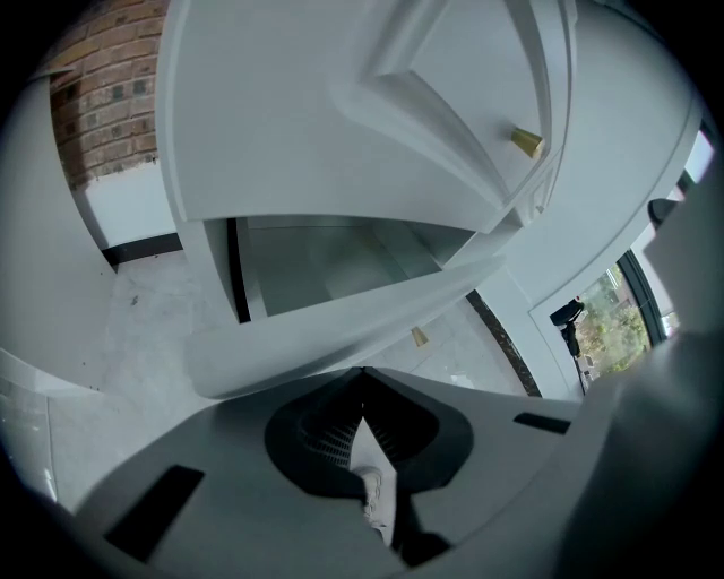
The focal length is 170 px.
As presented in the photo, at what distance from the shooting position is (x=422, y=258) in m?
0.36

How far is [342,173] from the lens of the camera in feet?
0.23

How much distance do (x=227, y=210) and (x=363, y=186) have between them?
0.214 ft

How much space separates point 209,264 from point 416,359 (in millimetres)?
749

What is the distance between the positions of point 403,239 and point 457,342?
2.442 ft

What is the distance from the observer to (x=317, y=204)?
0.08 meters

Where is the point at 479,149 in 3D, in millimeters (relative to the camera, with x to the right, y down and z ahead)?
(87, -103, 91)

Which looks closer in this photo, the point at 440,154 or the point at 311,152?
the point at 311,152

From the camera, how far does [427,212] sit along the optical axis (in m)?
0.13

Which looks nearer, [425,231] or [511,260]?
[425,231]

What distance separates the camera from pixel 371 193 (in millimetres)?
88

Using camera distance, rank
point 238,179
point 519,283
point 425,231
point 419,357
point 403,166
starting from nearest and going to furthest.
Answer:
point 238,179 → point 403,166 → point 425,231 → point 419,357 → point 519,283

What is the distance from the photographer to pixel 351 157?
0.07m

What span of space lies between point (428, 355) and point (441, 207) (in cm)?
72.9

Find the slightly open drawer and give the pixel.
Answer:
[339,334]

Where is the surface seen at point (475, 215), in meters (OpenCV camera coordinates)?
(0.141, -0.090, 0.179)

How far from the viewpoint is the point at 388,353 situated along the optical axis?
2.118 ft

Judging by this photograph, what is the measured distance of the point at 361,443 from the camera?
1.644ft
